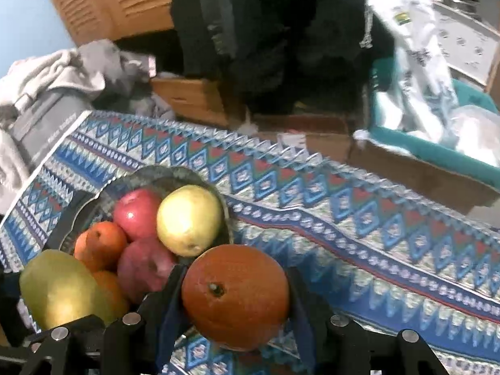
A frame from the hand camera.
Choose which is wider in reality, the yellow pear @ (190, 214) or the orange @ (235, 290).
Answer:
yellow pear
Left or right: which way does the yellow pear travel to reach the blue patterned cloth @ (394, 259) in this shot?
Answer:
right
Given that the blue patterned cloth @ (394, 259) won't move, must the orange @ (235, 290) go left or right to reach it?
Answer:
right
Imagine the robot picked up the yellow pear and placed it at the orange @ (235, 290). Would it have moved the object closer to the camera or farther from the camera?
Answer:
closer
The orange @ (235, 290) remains still. In the picture, must the yellow pear travel down or up to get to it?
Answer:
down
To get to the orange @ (235, 290), which way along the depth axis does the blue patterned cloth @ (394, 259) move, closer to the camera or farther from it?
Answer:
closer
